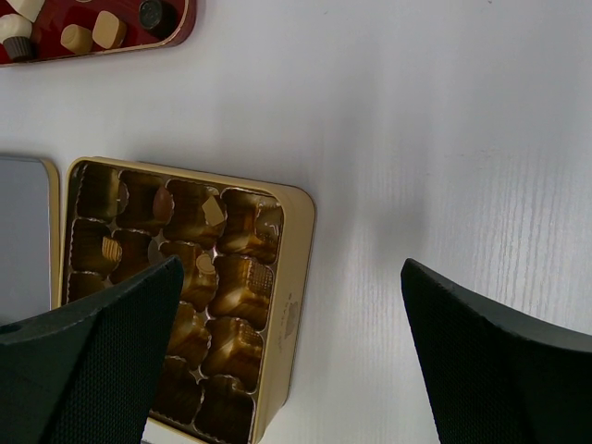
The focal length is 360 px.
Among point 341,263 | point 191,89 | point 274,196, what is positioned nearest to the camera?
point 274,196

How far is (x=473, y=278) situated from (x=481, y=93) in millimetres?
115

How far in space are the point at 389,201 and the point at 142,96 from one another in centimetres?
22.4

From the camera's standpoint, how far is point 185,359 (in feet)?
0.83

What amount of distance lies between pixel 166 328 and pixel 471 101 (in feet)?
0.70

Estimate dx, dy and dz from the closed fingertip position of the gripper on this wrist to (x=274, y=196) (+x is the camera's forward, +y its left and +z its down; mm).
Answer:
(61, 11, -32)

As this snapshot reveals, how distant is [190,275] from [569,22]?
0.29 metres

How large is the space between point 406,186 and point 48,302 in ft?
1.20

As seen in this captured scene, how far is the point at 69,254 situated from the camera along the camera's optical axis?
10.93 inches

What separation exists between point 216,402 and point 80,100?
11.47 inches

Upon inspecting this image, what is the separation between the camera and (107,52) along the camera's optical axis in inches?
11.70

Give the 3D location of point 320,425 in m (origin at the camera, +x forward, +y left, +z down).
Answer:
(0.275, -0.018, 0.156)

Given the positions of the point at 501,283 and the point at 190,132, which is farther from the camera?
the point at 190,132

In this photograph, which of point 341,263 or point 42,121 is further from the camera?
point 42,121

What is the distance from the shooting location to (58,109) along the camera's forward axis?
34.1cm

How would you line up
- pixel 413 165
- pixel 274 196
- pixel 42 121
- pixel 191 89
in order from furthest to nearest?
1. pixel 42 121
2. pixel 191 89
3. pixel 413 165
4. pixel 274 196

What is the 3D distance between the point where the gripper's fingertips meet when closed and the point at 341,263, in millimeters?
115

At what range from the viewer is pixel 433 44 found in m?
0.23

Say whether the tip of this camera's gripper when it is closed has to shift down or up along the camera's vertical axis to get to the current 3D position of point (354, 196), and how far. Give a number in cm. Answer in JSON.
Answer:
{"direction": "up", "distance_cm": 3.5}

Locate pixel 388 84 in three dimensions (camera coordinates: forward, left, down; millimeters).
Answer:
(237, -60, -90)

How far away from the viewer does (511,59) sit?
21.2cm

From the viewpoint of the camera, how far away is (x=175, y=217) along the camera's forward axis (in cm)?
25.2

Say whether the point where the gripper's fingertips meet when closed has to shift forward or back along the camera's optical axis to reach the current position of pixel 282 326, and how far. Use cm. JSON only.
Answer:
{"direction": "forward", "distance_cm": 8.7}

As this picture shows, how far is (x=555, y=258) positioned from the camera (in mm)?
213

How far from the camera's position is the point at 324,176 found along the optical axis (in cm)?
25.8

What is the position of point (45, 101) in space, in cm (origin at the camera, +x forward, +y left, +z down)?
(34.7, 24.3, -11.6)

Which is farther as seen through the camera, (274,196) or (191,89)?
(191,89)
